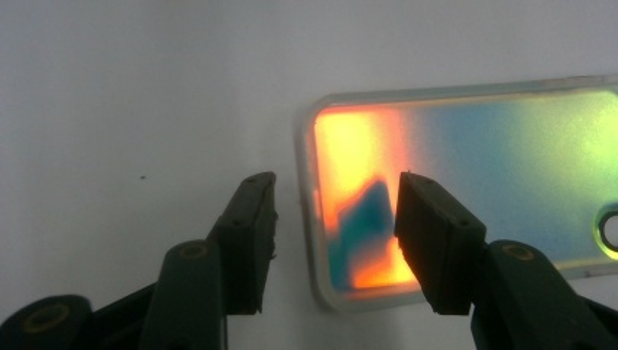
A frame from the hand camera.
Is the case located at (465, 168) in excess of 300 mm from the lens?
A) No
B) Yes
A)

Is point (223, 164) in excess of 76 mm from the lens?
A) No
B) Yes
B)

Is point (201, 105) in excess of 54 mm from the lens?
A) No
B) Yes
B)

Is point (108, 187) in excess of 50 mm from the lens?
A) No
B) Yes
B)

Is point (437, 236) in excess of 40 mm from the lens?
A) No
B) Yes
B)

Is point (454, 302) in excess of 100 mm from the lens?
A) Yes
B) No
B)

